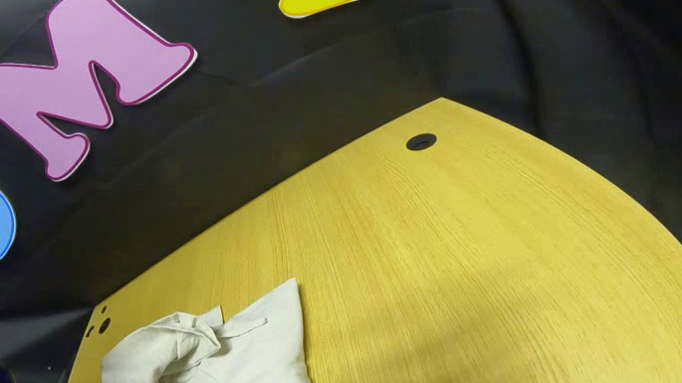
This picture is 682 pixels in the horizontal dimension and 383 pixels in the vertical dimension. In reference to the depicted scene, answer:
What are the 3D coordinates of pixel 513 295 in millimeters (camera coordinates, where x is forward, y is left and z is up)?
(284, -186, -107)

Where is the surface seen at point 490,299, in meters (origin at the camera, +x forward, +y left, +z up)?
(0.294, -0.163, -0.116)

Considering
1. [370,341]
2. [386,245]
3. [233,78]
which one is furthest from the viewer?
[233,78]

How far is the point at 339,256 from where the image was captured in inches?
17.97

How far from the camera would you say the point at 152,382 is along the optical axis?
0.288m

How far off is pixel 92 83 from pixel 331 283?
0.589 meters

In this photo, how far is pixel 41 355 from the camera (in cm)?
58.8

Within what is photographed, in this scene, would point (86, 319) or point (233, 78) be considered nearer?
point (233, 78)

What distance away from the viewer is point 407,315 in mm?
320

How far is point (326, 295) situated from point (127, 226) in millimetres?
533

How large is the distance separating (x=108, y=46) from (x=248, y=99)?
308mm

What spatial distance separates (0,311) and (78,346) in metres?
0.335

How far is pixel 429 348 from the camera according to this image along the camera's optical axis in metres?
0.276

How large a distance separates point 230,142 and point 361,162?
268 millimetres

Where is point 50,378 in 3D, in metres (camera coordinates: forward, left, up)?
(0.591, 1.039, -0.712)

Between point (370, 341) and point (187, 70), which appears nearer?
point (370, 341)

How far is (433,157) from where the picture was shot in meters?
0.536

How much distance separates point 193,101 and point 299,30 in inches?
10.13

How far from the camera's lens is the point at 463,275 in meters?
0.334

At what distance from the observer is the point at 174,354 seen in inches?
12.87

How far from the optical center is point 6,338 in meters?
0.499

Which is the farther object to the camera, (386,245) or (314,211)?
(314,211)

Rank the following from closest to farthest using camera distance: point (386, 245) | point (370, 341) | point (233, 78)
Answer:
point (370, 341) < point (386, 245) < point (233, 78)
